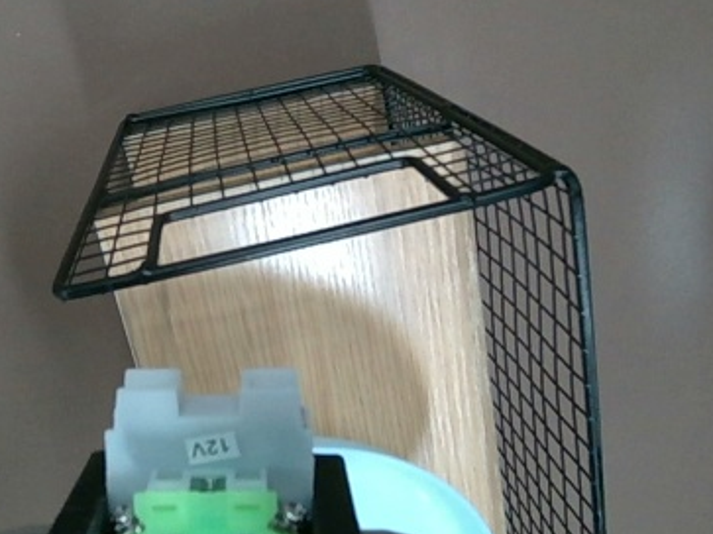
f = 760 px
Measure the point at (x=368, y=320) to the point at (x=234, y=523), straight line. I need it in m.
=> 0.204 m
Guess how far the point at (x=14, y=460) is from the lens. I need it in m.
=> 0.504 m
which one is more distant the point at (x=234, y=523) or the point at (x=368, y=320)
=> the point at (x=368, y=320)
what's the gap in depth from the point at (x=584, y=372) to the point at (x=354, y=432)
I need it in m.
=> 0.099 m
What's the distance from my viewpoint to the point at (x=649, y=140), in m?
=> 0.510 m
